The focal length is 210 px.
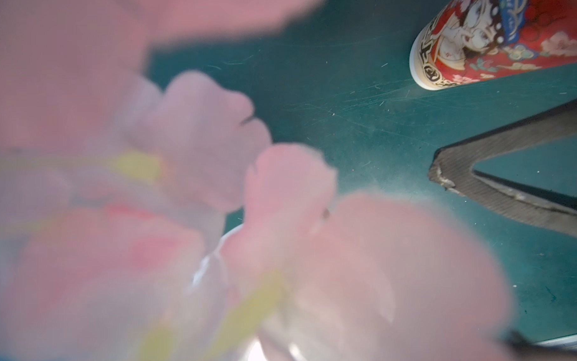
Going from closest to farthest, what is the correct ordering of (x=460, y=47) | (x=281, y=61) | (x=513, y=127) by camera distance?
1. (x=513, y=127)
2. (x=460, y=47)
3. (x=281, y=61)

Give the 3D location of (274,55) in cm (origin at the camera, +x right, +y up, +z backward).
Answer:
(-1.5, 12.2, -23.5)

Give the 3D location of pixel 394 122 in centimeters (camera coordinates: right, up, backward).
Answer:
(11.8, 6.0, -24.4)

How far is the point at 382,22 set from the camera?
0.23 metres

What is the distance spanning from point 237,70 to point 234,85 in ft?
0.05

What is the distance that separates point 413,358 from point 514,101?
0.27m

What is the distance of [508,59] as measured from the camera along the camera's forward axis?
0.13 metres

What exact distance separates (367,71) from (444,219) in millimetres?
192

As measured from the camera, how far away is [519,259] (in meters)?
0.27

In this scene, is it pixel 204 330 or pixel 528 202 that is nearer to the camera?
pixel 528 202

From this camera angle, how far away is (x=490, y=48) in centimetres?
13.5

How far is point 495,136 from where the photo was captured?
0.08 m

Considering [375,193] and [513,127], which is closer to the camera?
[513,127]

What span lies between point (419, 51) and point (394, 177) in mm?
120

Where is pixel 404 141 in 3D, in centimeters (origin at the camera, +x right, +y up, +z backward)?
(13.2, 4.0, -24.8)

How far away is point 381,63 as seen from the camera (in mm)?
232

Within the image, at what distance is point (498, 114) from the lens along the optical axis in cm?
23.7

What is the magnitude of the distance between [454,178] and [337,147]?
0.16 meters

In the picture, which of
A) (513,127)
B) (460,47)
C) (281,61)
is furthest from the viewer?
(281,61)

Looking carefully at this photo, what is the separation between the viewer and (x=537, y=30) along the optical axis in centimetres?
10.9

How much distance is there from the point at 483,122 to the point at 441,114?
0.155 feet

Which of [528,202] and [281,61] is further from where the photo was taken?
[281,61]

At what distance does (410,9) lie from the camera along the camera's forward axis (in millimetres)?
221
